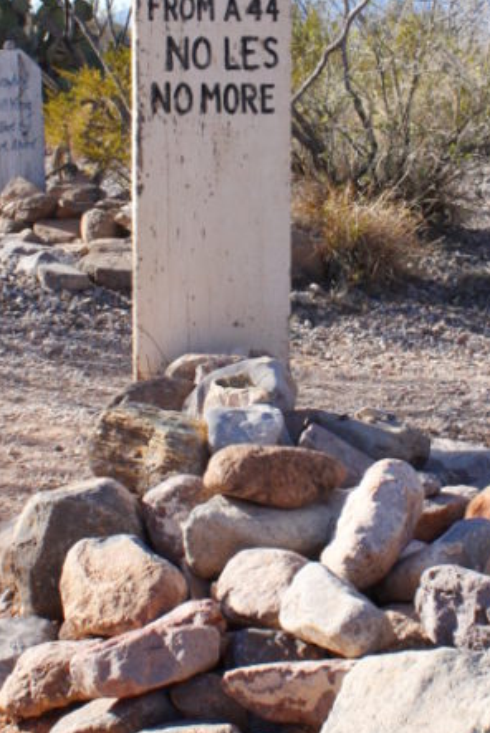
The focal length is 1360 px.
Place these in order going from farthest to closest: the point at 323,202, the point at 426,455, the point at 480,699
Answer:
the point at 323,202, the point at 426,455, the point at 480,699

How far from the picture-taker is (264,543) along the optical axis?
3295mm

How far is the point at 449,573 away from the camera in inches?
111

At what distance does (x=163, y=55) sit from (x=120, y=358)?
2.12m

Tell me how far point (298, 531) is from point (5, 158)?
7370 mm

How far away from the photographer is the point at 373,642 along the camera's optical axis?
2.79 m

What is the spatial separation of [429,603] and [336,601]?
7.4 inches

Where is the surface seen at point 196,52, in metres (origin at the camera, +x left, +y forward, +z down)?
(0.17, 4.65, -1.09)

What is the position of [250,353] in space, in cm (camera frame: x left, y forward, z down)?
(-2, 499, -5)

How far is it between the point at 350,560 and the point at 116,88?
672 cm

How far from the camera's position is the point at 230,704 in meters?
2.86

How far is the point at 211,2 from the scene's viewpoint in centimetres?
463

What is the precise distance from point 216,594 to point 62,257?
15.9ft

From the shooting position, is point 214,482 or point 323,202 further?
point 323,202

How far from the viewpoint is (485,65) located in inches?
399

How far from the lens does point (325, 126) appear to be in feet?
29.6

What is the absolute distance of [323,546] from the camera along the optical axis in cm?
336

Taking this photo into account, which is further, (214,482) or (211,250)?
(211,250)

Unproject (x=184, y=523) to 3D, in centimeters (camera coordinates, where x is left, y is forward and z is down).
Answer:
(15, 338, 38)

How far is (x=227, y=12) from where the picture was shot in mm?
4644

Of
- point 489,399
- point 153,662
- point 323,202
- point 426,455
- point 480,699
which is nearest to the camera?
point 480,699

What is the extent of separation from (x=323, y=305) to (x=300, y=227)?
2.51ft

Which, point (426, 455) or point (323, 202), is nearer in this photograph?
point (426, 455)
